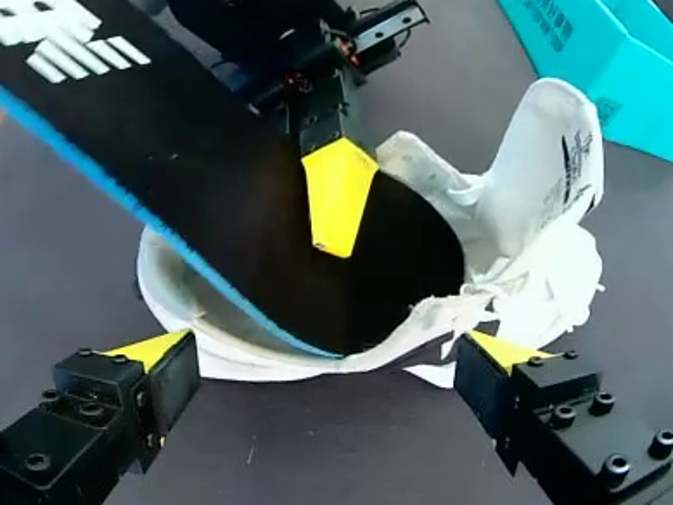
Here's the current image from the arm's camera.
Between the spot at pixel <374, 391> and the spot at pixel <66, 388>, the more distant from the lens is the spot at pixel <374, 391>.
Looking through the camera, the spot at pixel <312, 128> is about 13.4 centimeters away.
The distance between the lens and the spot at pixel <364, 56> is 15.3 centimeters.
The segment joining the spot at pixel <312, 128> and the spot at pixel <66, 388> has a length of 12.0 centimeters.
